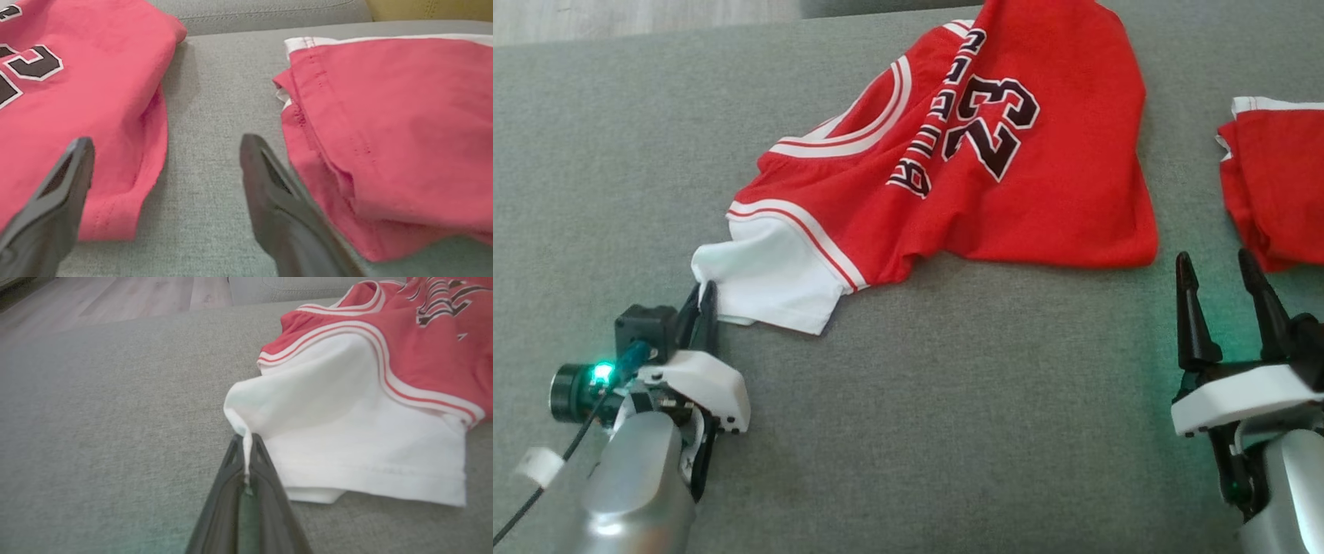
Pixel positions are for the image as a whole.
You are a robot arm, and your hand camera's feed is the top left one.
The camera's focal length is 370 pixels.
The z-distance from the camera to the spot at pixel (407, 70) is 21 cm.
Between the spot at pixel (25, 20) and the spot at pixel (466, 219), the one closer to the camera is the spot at pixel (466, 219).
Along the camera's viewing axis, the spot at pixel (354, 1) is 55 cm out.
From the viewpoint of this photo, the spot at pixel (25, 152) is 18 cm away.
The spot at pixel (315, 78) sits 23 cm from the camera.
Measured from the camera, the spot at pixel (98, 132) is 18 cm away.
